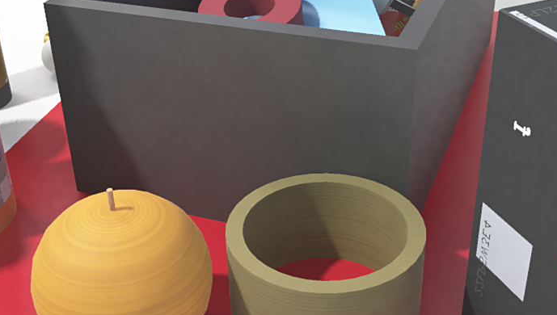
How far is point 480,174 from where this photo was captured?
0.348 metres

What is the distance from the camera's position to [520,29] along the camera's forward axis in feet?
0.990

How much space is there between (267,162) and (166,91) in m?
0.066

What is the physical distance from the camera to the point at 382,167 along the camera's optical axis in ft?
1.341

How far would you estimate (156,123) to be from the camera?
0.447 metres

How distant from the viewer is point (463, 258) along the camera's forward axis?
0.433 meters

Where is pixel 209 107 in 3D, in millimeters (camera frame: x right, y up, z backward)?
(-36, 26, -429)

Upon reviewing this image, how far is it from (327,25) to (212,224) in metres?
0.142

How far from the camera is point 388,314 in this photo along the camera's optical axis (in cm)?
35.7

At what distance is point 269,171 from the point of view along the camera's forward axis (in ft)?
1.429

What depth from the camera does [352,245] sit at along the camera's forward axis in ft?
1.404

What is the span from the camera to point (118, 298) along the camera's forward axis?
0.330 meters

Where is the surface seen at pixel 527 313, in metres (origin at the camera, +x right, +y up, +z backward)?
(0.102, -0.064, -0.339)

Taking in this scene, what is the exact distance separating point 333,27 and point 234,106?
0.362 feet

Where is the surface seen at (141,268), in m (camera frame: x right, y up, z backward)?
(-0.056, -0.045, -0.333)

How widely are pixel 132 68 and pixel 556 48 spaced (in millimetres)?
228
